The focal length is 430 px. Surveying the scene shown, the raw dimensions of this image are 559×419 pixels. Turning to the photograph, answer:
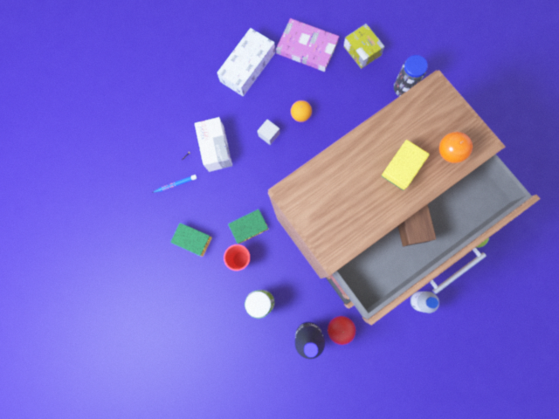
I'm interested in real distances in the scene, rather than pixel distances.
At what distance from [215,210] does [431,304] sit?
67.9 cm

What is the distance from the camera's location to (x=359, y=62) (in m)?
1.390

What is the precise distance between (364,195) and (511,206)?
322mm

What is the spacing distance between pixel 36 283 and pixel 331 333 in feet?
2.984

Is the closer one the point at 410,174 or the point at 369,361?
the point at 410,174

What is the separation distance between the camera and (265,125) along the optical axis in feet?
4.393

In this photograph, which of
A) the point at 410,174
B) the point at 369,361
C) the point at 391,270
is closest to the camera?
the point at 410,174

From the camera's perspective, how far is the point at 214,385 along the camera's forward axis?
4.137 ft

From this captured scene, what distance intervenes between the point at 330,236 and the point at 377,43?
2.467 ft

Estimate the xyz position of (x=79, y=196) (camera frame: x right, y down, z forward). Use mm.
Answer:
(-636, -40, 1378)

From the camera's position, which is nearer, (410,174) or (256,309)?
(410,174)

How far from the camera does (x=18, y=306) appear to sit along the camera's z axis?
1327 millimetres

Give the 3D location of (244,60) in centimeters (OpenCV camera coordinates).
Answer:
(-10.8, -46.7, 136.2)

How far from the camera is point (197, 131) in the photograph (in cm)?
131.2

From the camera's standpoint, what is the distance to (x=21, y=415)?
4.173ft

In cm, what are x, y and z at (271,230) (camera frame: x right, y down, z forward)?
(-2.5, 6.6, 133.0)

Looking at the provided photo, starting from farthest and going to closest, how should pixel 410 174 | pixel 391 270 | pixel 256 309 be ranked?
pixel 256 309 → pixel 391 270 → pixel 410 174

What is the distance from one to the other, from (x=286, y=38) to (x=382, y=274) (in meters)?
0.843

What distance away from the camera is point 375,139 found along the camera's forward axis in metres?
0.951

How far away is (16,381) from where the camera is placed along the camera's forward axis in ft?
4.229

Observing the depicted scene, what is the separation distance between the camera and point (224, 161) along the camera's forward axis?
4.309 ft

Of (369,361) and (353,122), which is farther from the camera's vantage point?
(353,122)

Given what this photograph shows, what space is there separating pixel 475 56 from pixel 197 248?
3.505 feet
